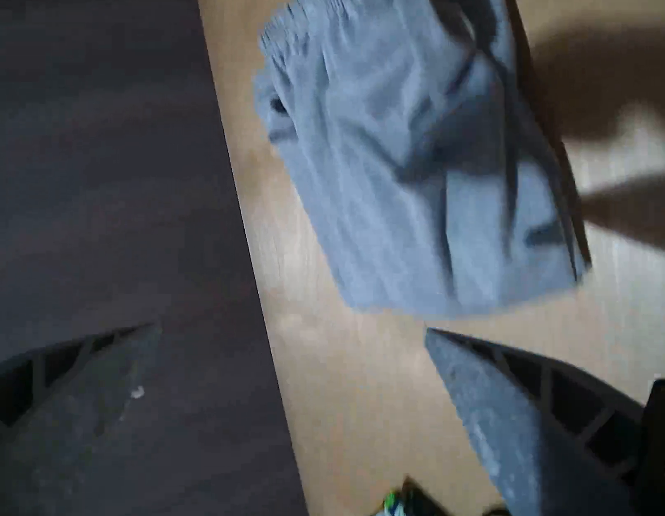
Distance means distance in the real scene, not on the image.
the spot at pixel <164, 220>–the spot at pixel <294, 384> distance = 57.2 cm
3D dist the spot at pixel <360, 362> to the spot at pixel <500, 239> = 20.5 cm
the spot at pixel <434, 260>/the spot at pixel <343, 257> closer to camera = The spot at pixel <434, 260>
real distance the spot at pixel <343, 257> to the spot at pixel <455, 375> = 18.4 cm
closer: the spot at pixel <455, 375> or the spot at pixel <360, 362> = The spot at pixel <455, 375>
